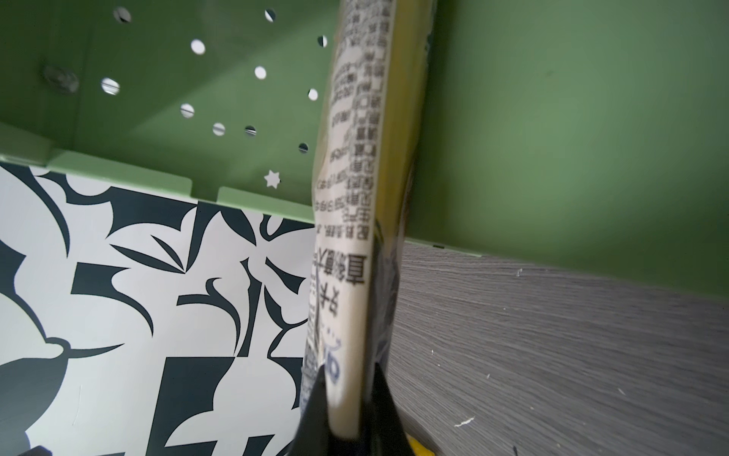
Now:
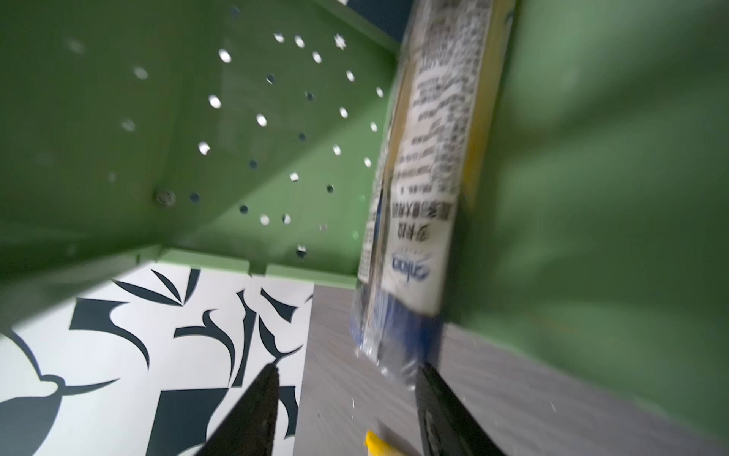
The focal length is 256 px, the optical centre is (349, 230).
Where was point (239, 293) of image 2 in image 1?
[243, 262]
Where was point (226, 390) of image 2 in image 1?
[232, 359]
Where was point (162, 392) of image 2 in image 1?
[167, 359]
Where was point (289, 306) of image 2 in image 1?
[296, 276]
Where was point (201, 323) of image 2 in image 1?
[204, 291]
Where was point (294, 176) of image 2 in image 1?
[260, 71]
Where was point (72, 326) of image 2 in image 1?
[73, 290]
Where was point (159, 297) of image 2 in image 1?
[160, 263]
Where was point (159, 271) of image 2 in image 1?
[157, 235]
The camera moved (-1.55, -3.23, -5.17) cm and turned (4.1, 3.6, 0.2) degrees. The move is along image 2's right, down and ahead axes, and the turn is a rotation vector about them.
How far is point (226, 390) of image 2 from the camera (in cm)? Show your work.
Match in image 1: (232, 359)
Lens distortion: small, but non-square pixels can throw off triangulation
Depth by eye ≈ 59.9 cm
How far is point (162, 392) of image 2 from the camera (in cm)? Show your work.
Match in image 1: (167, 359)
Lens distortion: small, but non-square pixels can throw off triangulation
Depth by eye ≈ 54.4 cm
